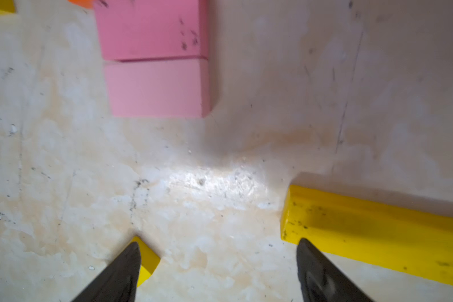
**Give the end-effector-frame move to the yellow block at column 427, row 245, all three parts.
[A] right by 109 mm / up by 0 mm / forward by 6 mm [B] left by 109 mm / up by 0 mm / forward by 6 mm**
[A]

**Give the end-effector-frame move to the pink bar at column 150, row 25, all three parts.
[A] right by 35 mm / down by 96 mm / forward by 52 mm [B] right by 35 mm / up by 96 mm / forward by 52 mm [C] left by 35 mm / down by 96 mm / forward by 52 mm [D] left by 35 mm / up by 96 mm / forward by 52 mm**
[D]

